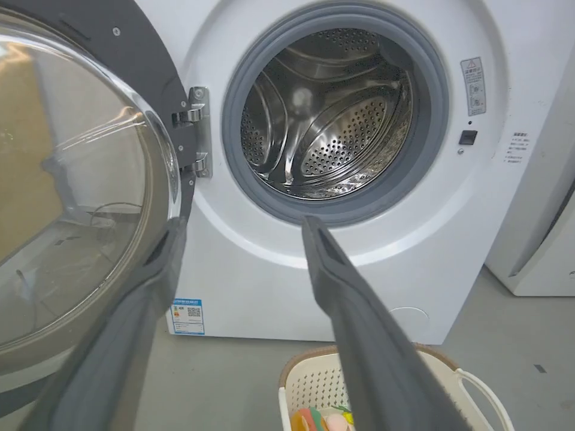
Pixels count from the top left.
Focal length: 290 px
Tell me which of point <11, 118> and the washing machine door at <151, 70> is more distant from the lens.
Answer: The washing machine door at <151, 70>.
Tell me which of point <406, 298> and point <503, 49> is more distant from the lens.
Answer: Point <406, 298>.
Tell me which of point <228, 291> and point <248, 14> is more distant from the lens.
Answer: Point <228, 291>.
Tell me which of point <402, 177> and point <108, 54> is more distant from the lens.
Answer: Point <402, 177>.
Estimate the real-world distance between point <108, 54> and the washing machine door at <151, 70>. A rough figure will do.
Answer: 0.05 m.
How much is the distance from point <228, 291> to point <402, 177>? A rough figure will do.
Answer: 0.38 m.
